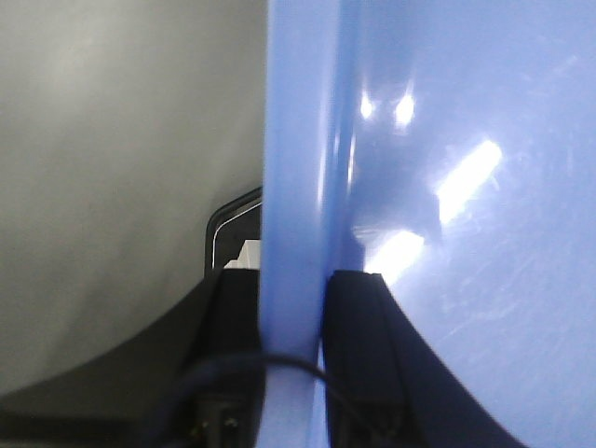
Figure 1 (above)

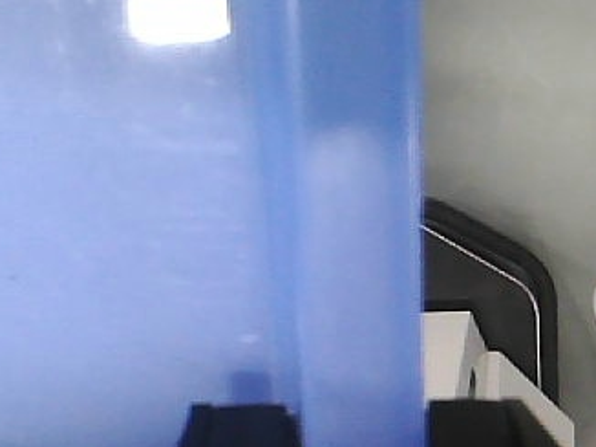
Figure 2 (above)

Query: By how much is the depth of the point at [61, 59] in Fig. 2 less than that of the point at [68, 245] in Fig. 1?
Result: 33.7 in
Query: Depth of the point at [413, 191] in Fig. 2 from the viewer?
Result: ~4.1 in
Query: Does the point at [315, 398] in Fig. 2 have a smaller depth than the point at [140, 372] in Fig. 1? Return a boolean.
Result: False
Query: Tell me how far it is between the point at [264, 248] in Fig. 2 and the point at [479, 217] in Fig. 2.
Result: ~42.2 in
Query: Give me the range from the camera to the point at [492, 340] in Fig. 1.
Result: ~6.2 in
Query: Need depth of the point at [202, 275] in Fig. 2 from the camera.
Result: ~5.6 in
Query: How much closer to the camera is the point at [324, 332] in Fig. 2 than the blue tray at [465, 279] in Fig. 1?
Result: 1.7 in
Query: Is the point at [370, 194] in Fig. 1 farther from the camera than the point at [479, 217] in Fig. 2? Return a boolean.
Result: False
